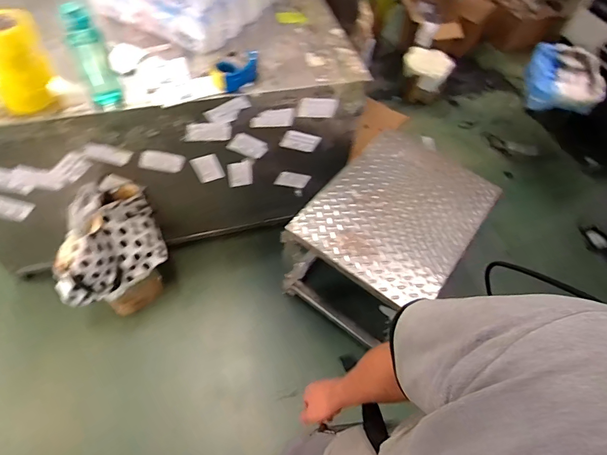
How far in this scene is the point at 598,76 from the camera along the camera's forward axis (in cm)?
195.2

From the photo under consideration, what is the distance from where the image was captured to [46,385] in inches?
53.40

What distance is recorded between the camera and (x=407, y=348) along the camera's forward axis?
386 millimetres

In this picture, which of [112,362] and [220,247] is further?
[220,247]

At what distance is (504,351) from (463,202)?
51.33 inches

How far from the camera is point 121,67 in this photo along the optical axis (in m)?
1.15

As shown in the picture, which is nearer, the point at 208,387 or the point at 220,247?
the point at 208,387

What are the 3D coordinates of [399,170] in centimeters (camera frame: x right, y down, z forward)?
(37.2, -22.3, 147.1)

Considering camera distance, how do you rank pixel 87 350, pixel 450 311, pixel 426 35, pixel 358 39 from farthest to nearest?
pixel 426 35 → pixel 358 39 → pixel 87 350 → pixel 450 311

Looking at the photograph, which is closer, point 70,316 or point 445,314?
point 445,314

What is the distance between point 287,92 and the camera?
1.15 metres

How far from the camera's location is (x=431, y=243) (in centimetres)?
130.0

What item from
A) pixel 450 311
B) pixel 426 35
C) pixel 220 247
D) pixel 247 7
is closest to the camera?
pixel 450 311

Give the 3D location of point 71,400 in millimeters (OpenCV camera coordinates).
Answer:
(-848, 630, 1381)

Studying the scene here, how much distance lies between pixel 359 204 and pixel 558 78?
1.60 metres

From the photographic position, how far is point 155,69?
3.761 ft

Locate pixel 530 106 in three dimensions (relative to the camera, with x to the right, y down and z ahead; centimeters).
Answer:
(137.5, -73.4, 229.5)

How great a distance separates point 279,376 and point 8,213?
1181 millimetres

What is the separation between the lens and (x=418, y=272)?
47.46 inches

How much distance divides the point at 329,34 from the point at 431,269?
0.92 m

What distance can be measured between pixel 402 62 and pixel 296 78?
155.1cm

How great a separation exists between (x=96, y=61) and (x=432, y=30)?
209.6 centimetres

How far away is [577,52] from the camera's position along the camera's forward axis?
6.526 feet
